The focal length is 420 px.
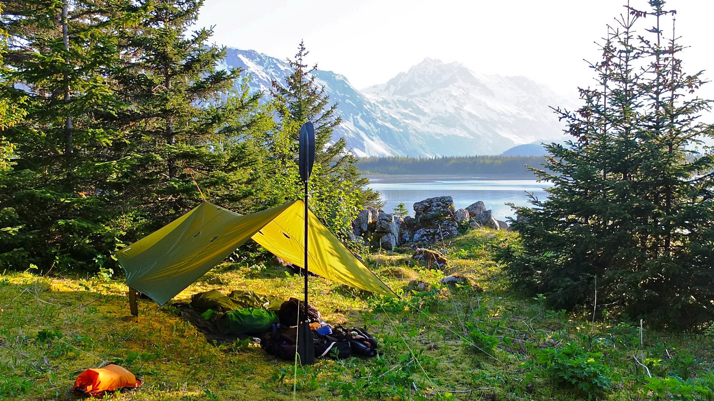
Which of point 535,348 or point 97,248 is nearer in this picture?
point 535,348

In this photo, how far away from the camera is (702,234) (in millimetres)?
5781

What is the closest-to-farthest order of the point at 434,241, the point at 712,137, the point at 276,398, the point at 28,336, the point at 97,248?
1. the point at 276,398
2. the point at 28,336
3. the point at 712,137
4. the point at 97,248
5. the point at 434,241

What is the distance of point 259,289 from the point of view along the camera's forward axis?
25.5 ft

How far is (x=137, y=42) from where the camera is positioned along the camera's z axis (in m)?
7.93

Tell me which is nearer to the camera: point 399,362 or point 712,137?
point 399,362

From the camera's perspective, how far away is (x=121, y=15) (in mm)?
7641

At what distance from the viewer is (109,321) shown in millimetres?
5418

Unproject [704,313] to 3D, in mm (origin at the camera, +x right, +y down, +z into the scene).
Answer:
(4655, 1518, 5648)

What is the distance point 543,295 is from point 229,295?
5306 mm

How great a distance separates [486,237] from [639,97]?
23.8 ft

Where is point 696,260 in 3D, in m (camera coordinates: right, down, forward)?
(4.80, 0.85, 5.98)

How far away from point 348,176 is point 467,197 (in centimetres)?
2403

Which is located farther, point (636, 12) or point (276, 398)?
point (636, 12)

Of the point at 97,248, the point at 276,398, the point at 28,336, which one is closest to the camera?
the point at 276,398

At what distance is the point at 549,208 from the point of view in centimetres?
761

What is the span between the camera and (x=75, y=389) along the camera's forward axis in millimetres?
3445

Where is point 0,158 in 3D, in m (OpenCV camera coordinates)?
(-5.67, -0.67, 6.71)

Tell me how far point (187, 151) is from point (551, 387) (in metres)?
6.89

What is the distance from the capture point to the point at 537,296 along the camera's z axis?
7.50 meters

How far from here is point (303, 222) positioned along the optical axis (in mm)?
5980

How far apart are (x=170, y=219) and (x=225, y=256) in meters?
4.17

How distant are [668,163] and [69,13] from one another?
36.5ft
